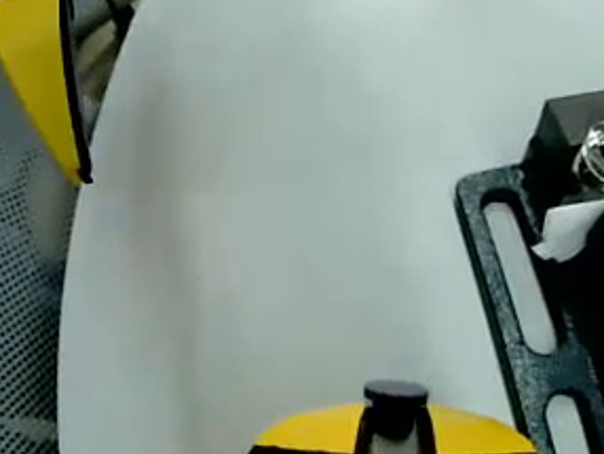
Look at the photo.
[INFO] the small dark rubber stopper @ column 398, row 400 depth (from camera): 11.6cm.
[INFO] measured distance pixel column 370, row 83 to the small dark rubber stopper @ column 398, row 400: 14.1cm.
[INFO] distance camera to pixel column 370, row 83: 19.8cm.
[INFO] pixel column 541, row 218 camera range: 13.5cm.
